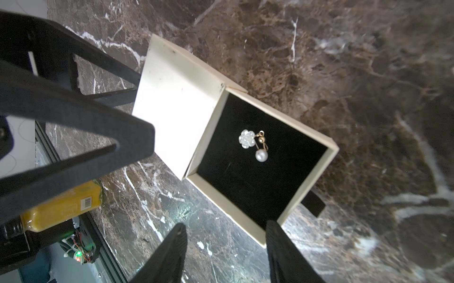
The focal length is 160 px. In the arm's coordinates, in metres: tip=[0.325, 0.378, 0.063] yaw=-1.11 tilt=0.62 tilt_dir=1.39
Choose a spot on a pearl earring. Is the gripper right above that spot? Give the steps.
Pearl earring: at (246, 139)
Spot straight below the gripper: (240, 215)
Error right in the image ≈ 0.001 m
Error up in the image ≈ 0.050 m
Image right, in the arm's axes = (cos(yaw), sin(yaw)) = (cos(-1.11), sin(-1.11)) = (0.445, -0.896)
Image up, in the arm's axes = (-sin(yaw), cos(yaw)) = (0.896, 0.445)
Move = error right × image right + error up × image up = 0.001 × (0.445, -0.896) + 0.050 × (0.896, 0.445) = (0.045, 0.021) m
Goal = tip + move = (0.325, 0.378) + (0.045, 0.021) = (0.370, 0.399) m
Length of the move = √(0.045² + 0.021²) = 0.050 m
Lined up (within 0.02 m)? 0.050 ≥ 0.02, so no
